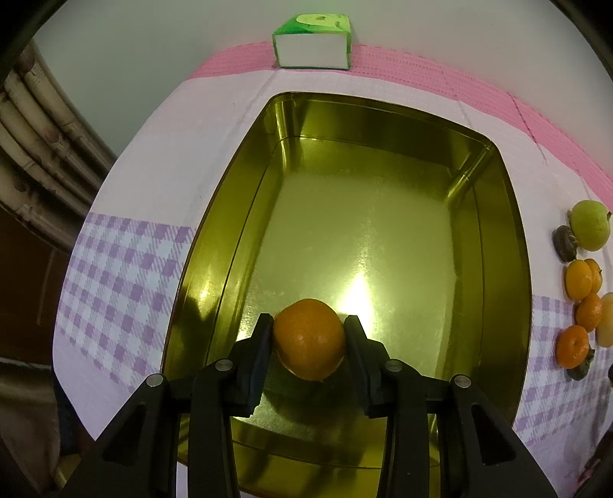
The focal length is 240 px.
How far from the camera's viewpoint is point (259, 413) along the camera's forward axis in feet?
0.38

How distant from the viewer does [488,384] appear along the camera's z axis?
0.10m

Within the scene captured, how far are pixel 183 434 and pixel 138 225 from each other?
16.7 centimetres

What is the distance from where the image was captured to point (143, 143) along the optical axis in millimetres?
207

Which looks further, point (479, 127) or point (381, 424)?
point (479, 127)

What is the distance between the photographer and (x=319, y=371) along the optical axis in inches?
3.97

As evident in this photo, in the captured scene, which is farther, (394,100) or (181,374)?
(394,100)

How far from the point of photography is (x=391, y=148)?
0.555 ft

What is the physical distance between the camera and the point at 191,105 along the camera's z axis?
223mm

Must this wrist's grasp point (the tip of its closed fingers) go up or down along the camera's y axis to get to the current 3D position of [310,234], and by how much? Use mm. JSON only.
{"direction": "up", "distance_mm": 51}

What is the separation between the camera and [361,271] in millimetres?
142

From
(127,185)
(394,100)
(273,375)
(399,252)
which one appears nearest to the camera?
(273,375)

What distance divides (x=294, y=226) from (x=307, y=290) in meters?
0.04

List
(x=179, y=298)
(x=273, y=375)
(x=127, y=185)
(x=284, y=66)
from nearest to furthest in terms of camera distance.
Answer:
(x=179, y=298) → (x=273, y=375) → (x=127, y=185) → (x=284, y=66)

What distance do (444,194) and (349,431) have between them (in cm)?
18.0

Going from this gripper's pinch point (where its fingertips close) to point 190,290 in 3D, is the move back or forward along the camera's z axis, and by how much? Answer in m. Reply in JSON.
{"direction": "back", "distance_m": 0.029}

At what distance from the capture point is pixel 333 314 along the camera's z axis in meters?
0.11

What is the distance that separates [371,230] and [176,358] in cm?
13.7

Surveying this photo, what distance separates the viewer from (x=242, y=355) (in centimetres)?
8.4

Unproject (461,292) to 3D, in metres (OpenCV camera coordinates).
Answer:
(0.104, 0.023, 0.133)

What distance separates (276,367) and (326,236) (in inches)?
3.43

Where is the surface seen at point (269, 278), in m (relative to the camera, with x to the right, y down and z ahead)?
(-0.023, 0.012, 0.144)

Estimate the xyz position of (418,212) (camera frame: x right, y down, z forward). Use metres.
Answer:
(0.080, -0.033, 0.154)

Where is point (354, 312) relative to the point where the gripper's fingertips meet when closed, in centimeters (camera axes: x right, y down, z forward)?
(2.8, -0.4, 0.4)

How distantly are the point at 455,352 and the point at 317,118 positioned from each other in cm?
19.2

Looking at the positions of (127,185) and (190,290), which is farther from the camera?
(127,185)

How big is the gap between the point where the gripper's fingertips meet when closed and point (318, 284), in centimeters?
2.3
